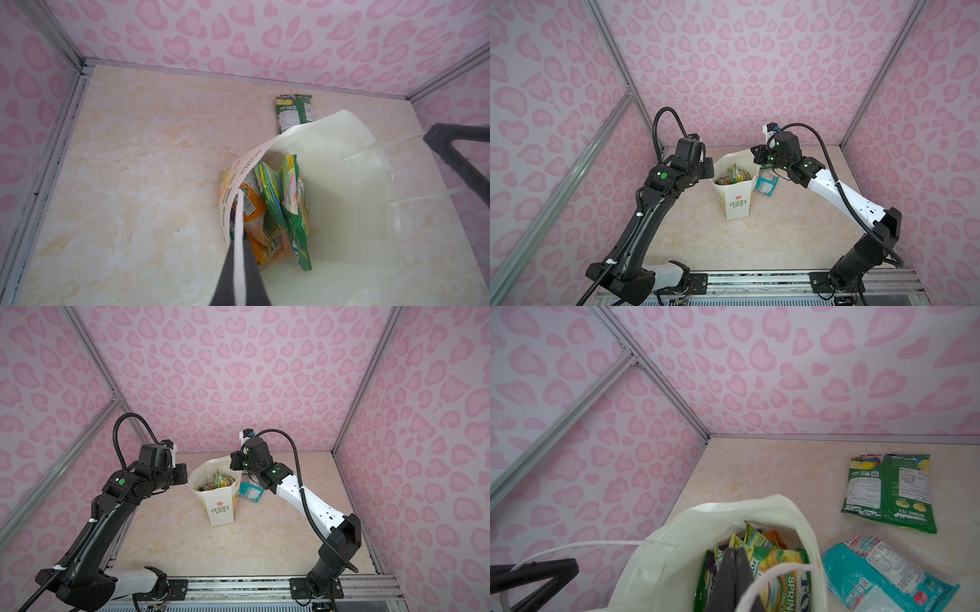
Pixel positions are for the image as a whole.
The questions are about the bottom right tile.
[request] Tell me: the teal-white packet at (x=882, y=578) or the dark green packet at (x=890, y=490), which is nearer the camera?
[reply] The teal-white packet.
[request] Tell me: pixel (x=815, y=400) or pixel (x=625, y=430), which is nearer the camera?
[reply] Pixel (x=815, y=400).
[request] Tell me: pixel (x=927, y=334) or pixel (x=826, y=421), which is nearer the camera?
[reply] Pixel (x=927, y=334).
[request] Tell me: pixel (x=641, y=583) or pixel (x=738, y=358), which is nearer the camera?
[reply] Pixel (x=641, y=583).
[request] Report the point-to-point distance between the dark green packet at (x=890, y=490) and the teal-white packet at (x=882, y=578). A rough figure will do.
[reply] 15 centimeters.
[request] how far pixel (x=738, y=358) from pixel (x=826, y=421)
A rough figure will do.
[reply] 29 centimeters.
